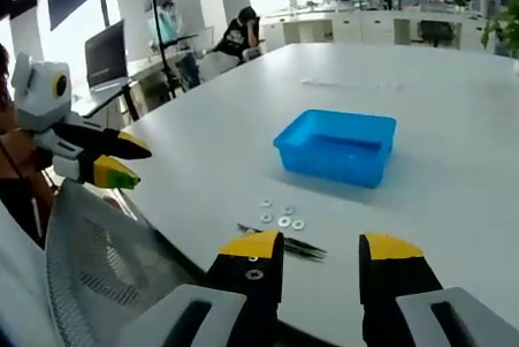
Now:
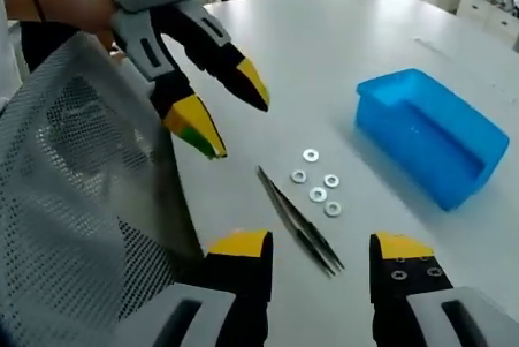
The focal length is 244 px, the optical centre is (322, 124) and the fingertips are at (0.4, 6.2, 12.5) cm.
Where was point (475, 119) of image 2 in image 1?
[365, 120]
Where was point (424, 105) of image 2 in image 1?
[326, 131]
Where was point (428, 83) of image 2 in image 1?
[322, 115]
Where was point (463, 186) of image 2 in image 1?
[374, 166]
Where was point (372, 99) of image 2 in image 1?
[288, 146]
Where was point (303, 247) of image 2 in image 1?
[289, 253]
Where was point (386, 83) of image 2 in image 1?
[292, 130]
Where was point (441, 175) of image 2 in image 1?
[356, 169]
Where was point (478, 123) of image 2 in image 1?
[368, 122]
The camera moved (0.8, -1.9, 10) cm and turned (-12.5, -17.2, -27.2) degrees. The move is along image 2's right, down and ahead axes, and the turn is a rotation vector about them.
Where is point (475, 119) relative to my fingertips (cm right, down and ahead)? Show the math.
Same point in image 1: (365, 120)
Lens distortion: too large to triangulate
Estimated depth ≈ 26.2 cm
Right of the camera ≈ 19.2 cm
Down from the camera ≈ -0.7 cm
From the fingertips = (right, down, depth) - fingertips = (19.2, -0.7, 26.2) - (0.4, 6.2, 12.5) = (18.8, -6.9, 13.7) cm
Would closing now pinch that exact spot? no
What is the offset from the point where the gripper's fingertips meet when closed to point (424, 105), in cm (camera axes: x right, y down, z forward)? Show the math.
Same point in image 1: (326, 131)
Lens distortion: too large to triangulate
Estimated depth ≈ 32.0 cm
Right of the camera ≈ 14.2 cm
Down from the camera ≈ -2.7 cm
From the fingertips = (right, down, depth) - fingertips = (14.2, -2.7, 32.0) - (0.4, 6.2, 12.5) = (13.8, -8.9, 19.5) cm
Would closing now pinch that exact spot? no
